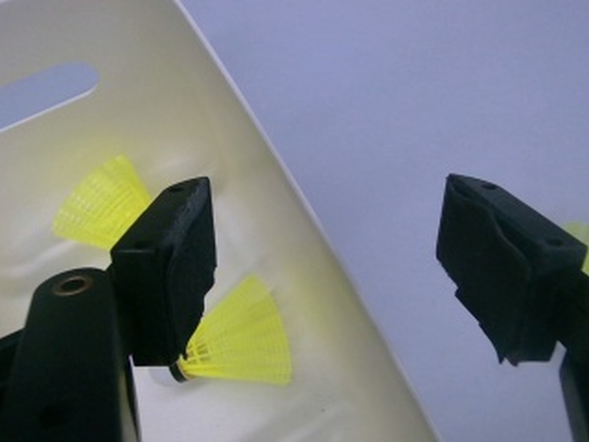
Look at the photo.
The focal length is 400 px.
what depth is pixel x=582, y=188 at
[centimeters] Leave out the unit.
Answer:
30.6
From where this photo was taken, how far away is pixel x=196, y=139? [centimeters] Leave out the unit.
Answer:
27.6
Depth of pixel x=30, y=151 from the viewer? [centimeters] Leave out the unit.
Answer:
22.7
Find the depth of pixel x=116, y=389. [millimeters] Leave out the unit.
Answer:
52
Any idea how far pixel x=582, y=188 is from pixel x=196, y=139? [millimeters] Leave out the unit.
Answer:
295
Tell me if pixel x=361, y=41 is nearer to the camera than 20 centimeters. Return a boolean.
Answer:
false
